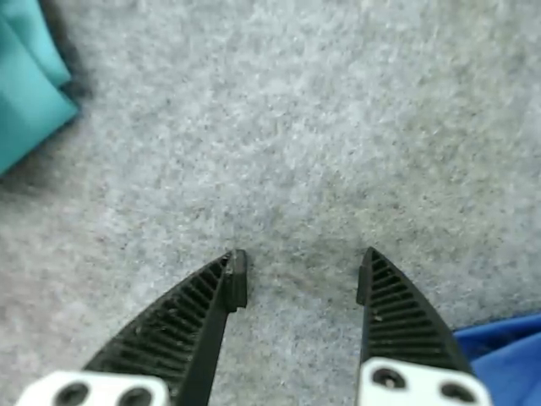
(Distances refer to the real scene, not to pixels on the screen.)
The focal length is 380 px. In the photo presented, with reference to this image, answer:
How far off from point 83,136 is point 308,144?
6.7 cm

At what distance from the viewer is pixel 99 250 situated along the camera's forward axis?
122mm

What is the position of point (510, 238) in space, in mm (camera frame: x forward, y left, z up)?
(126, -81, -13)

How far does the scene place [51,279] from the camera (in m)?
0.124

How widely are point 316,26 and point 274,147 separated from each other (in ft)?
0.118

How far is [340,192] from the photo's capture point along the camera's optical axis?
121 millimetres

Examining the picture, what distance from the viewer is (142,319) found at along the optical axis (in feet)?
0.301

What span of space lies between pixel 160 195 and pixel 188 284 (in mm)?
30

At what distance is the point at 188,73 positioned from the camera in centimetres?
11.2

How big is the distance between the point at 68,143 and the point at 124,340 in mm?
62

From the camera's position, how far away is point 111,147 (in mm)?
115

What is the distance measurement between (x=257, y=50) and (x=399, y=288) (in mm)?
77

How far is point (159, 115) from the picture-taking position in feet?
0.373

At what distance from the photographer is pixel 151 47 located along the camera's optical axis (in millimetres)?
110

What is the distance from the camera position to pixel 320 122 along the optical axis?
0.116m

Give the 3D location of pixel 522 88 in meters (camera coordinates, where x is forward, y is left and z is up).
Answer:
(0.116, -0.078, 0.033)

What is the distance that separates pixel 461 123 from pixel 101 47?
108 mm

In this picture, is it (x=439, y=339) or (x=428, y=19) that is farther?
(x=428, y=19)

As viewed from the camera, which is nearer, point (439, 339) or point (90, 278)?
point (439, 339)

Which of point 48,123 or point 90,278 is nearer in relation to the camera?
point 48,123

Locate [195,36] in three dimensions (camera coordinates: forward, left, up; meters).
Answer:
(0.110, 0.019, 0.046)
